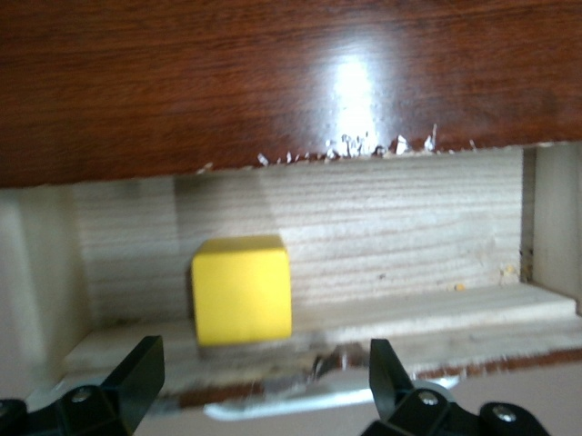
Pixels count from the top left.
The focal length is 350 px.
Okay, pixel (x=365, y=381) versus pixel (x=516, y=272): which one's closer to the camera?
Pixel (x=365, y=381).
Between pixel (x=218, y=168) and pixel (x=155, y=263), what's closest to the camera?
Pixel (x=218, y=168).
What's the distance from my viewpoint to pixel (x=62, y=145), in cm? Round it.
Around 13 cm.
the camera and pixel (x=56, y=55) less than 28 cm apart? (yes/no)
Yes.
